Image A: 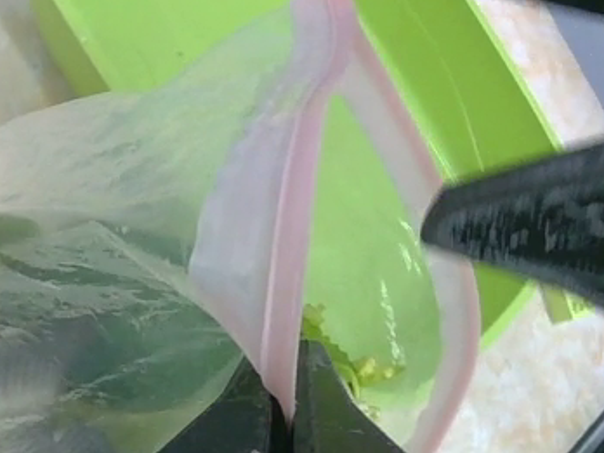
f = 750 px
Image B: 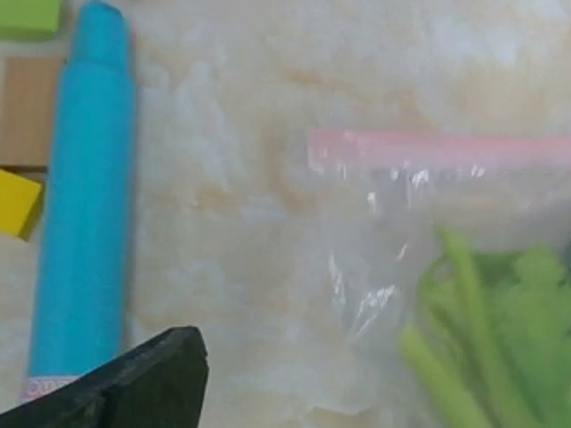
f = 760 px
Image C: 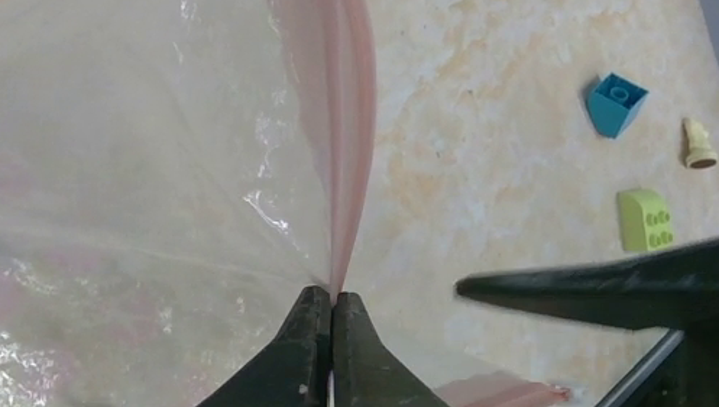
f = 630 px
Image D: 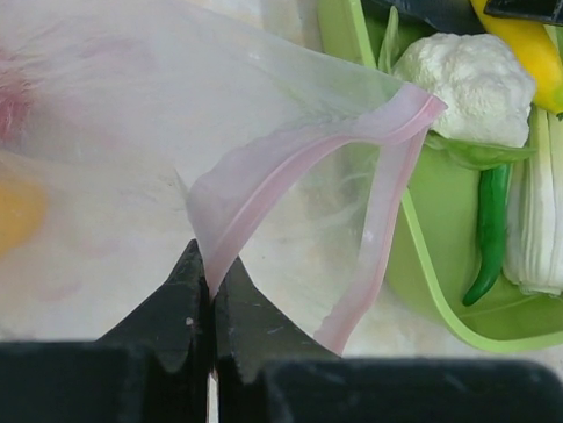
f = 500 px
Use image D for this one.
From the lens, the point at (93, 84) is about 319 mm away.
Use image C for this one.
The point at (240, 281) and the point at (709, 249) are 224 mm apart.
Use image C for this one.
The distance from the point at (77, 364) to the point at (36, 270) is 46 mm.
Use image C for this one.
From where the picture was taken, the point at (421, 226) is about 385 mm away.
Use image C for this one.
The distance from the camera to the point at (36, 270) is 268 mm.
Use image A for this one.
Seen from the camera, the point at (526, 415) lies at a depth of 555 mm.
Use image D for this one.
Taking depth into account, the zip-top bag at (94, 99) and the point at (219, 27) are 122 mm apart.
